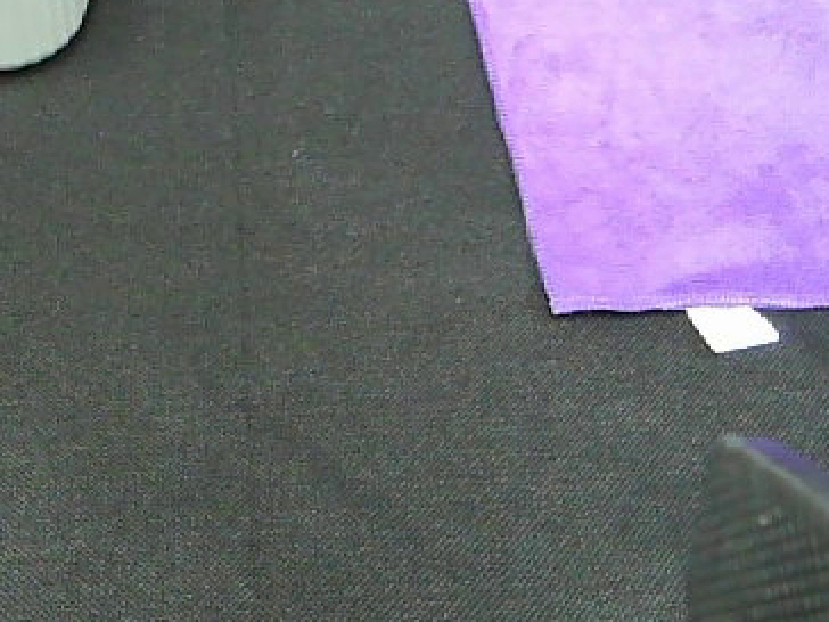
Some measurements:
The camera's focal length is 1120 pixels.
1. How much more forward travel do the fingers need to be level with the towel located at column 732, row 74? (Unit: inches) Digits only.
13.2
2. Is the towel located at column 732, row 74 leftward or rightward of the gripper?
right
